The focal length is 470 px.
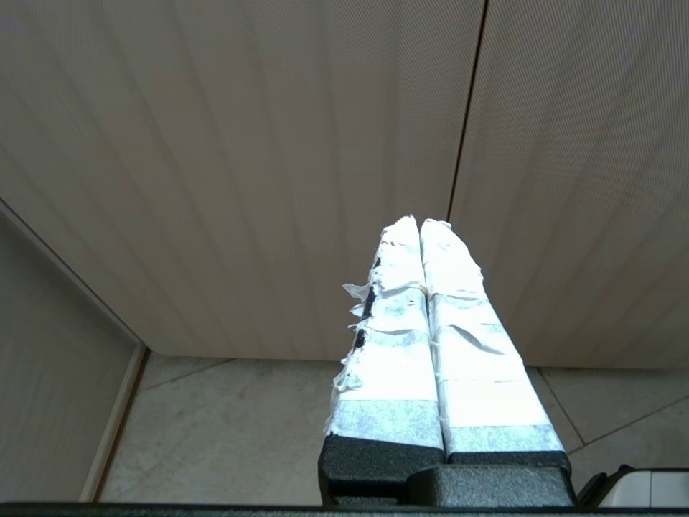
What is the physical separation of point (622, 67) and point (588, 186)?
11.0cm

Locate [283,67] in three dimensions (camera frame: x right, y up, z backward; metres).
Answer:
(-0.040, 0.126, -0.310)

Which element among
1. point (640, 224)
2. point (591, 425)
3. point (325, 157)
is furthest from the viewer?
point (591, 425)

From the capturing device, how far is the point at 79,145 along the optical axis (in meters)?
0.383

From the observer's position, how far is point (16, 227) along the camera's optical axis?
1.725ft

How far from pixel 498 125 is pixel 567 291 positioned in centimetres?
26.3

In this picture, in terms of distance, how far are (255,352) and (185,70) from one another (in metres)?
0.470

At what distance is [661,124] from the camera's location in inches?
12.54

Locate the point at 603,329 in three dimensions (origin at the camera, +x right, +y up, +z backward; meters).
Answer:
(0.338, -0.093, -0.581)

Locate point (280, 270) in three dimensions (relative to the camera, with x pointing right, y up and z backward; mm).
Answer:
(-69, -13, -514)

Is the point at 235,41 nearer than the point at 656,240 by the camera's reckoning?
Yes

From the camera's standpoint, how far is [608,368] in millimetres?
682

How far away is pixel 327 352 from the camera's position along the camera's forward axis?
0.692 metres

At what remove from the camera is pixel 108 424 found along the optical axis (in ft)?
2.265

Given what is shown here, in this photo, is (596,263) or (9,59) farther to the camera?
(596,263)

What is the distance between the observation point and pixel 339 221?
439 mm

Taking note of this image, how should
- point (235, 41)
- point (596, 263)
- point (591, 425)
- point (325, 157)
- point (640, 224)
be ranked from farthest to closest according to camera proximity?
point (591, 425)
point (596, 263)
point (640, 224)
point (325, 157)
point (235, 41)

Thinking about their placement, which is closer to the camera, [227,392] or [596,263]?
[596,263]

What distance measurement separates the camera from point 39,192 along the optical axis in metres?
0.436

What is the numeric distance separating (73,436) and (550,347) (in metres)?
0.650

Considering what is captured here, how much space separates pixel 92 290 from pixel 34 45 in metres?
0.340

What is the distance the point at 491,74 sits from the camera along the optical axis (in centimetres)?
30.1

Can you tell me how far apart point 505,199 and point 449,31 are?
163 mm
